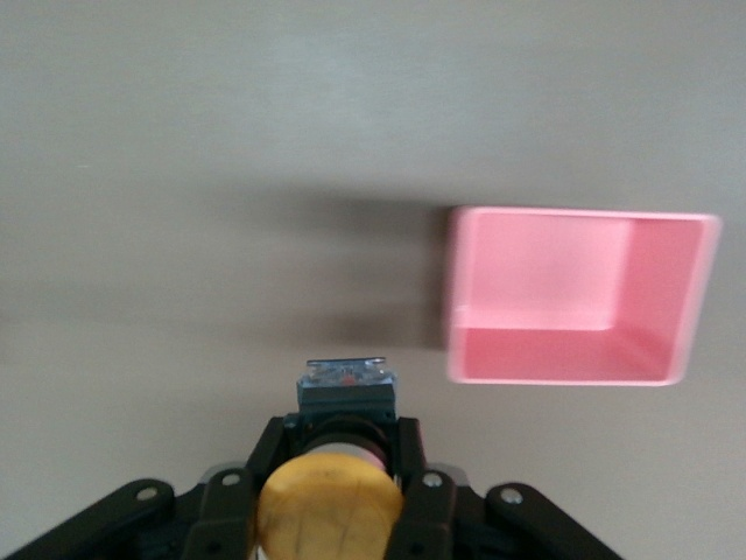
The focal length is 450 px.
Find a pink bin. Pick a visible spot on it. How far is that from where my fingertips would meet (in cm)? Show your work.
Where the fingertips would meet: at (346, 446), depth ≈ 16.4 cm
Pink bin: at (565, 296), depth ≈ 33.9 cm
Ahead = object depth - fingertip depth = 33.9 - 16.4 = 17.5 cm
Right of the fingertips ≈ 15.4 cm
Down from the fingertips ≈ -4.8 cm
Distance = √(ahead² + right² + down²) = √(17.5² + 15.4² + (-4.8)²) = 23.8 cm
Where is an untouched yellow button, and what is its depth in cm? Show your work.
Position in the image: (330, 506)
Edges: (258, 506), (401, 506)
Apparent size = 401 - 258 = 143 px
Real size ≈ 3.6 cm
Distance = focal length × real size / apparent size = 450 × 3.6 / 143 = 11.3 cm
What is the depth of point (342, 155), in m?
0.305
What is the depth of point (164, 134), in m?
0.298
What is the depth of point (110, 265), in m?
0.322
